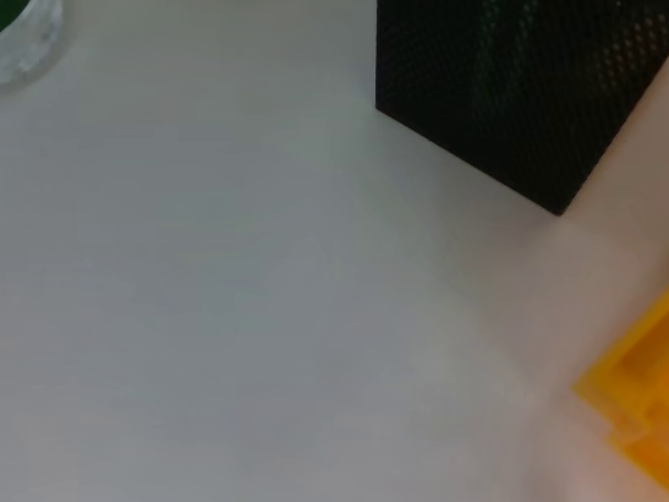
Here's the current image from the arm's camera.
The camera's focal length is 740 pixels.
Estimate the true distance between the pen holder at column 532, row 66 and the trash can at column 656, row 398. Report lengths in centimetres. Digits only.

8.1

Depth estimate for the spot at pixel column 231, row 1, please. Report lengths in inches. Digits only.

10.4

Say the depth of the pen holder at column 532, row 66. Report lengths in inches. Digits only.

7.1

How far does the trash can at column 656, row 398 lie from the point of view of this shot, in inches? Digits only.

6.2

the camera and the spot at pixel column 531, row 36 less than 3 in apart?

nope

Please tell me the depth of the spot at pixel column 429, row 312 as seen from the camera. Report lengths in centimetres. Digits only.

22.6

